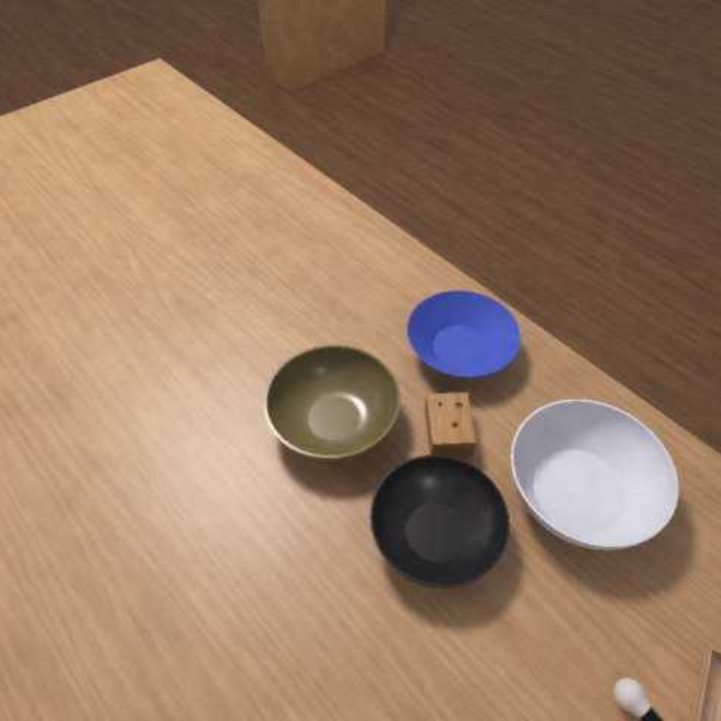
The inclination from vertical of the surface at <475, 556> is 55°.
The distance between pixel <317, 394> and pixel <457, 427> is 0.16 m.
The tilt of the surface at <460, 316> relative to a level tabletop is 40°.
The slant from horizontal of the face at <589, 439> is 46°.
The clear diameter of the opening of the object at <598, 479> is 0.15 m.
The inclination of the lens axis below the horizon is 52°.
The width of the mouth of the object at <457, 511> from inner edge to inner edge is 0.12 m.
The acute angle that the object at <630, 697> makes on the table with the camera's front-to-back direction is 35°.
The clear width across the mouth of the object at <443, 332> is 0.12 m.
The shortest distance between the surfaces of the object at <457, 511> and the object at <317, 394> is 0.03 m.
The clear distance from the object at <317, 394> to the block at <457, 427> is 0.03 m.
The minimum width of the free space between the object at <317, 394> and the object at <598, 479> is 0.11 m.
